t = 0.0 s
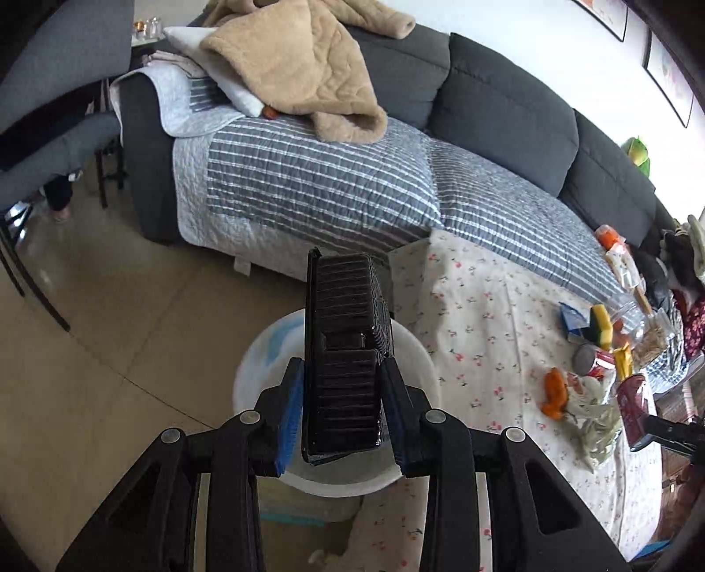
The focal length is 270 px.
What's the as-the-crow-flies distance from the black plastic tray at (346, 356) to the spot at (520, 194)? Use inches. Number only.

28.7

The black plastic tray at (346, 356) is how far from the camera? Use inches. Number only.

4.4

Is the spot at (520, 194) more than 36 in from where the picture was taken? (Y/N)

N

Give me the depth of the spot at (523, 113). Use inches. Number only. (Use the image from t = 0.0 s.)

23.3

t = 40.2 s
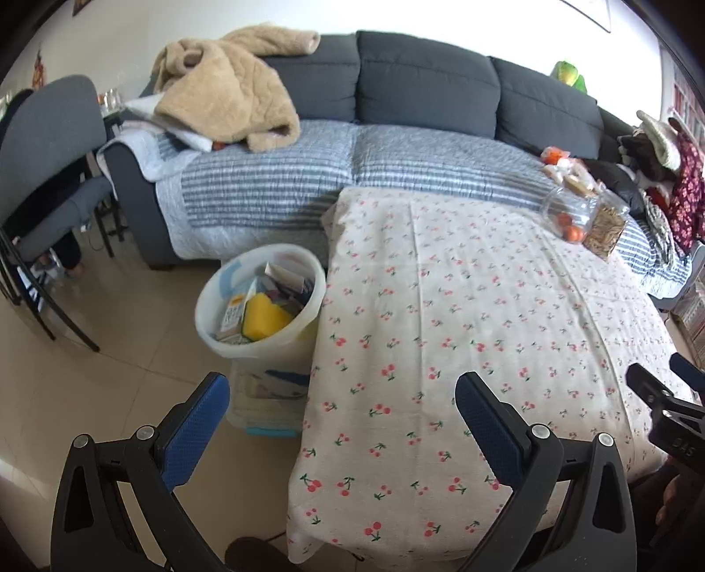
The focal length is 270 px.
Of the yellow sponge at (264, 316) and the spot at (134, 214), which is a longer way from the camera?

spot at (134, 214)

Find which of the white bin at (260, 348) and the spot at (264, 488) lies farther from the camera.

spot at (264, 488)

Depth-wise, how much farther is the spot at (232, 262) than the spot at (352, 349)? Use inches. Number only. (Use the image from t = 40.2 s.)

4.6

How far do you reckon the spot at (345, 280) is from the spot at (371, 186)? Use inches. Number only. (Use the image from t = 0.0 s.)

13.0

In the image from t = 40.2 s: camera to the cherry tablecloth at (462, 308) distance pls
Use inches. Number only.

12.1

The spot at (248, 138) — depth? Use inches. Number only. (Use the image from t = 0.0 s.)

15.8

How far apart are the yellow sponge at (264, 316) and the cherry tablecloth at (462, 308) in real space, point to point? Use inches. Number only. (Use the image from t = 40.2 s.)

9.4

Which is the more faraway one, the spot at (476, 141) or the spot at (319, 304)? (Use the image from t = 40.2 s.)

spot at (476, 141)

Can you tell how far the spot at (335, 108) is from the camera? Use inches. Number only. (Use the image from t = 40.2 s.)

32.5

